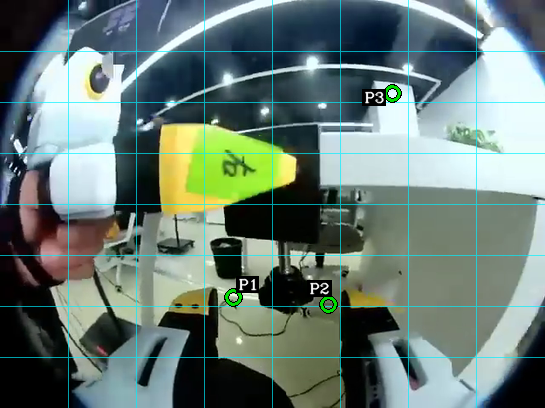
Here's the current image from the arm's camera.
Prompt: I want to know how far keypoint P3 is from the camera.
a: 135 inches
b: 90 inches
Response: b

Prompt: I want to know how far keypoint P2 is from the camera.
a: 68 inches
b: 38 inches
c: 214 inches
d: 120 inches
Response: b

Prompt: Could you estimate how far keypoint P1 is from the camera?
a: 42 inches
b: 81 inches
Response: a

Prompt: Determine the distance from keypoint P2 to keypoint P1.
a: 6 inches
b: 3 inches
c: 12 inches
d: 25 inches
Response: d

